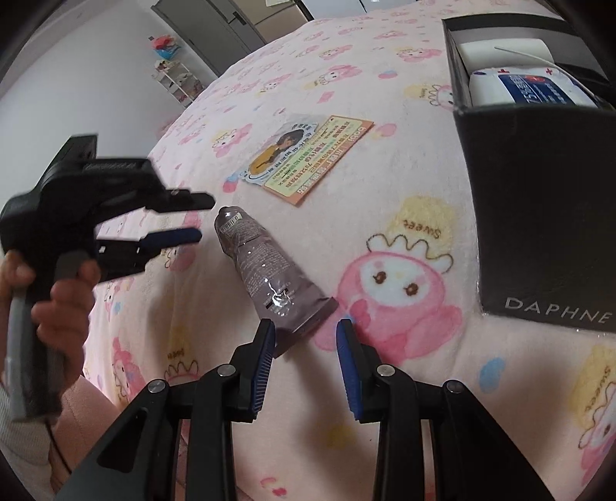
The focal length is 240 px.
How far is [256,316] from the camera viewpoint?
0.154 meters

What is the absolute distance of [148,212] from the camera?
0.351 m

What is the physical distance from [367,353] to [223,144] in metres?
0.368

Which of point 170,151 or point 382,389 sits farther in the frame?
point 170,151

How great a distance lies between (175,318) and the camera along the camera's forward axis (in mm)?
191

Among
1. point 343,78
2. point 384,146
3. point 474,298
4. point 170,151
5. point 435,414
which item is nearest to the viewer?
point 435,414

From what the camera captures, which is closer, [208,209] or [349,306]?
[349,306]

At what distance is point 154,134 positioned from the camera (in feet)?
5.527

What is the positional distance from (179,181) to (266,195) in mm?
234

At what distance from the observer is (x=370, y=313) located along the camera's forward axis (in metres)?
0.122

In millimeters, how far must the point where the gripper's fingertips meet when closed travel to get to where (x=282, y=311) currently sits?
17

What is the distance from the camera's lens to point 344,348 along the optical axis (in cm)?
10.1

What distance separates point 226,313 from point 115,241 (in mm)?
122

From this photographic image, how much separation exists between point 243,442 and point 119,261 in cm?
18.2

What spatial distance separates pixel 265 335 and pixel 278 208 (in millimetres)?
114

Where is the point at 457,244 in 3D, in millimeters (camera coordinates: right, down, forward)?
(86, -11, 114)

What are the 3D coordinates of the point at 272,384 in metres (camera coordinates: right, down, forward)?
(-0.020, 0.074, 0.131)

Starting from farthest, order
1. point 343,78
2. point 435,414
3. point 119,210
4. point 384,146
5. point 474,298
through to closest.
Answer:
point 343,78 > point 384,146 > point 119,210 > point 474,298 > point 435,414

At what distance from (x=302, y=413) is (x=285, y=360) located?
0.111 ft

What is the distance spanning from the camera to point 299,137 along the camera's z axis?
0.224 meters

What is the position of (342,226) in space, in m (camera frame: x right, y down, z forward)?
(0.024, -0.024, 0.151)

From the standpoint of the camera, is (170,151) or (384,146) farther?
(170,151)

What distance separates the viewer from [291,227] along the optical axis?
0.172m

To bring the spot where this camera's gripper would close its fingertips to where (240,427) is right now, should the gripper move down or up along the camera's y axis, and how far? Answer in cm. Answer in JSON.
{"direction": "down", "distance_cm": 7.5}

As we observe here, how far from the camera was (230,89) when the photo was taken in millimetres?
613

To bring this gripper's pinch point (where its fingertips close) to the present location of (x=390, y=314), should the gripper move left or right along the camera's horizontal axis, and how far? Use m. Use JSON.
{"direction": "right", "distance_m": 0.044}

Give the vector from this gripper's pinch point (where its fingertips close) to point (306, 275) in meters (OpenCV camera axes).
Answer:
(0.000, -0.029, 0.019)
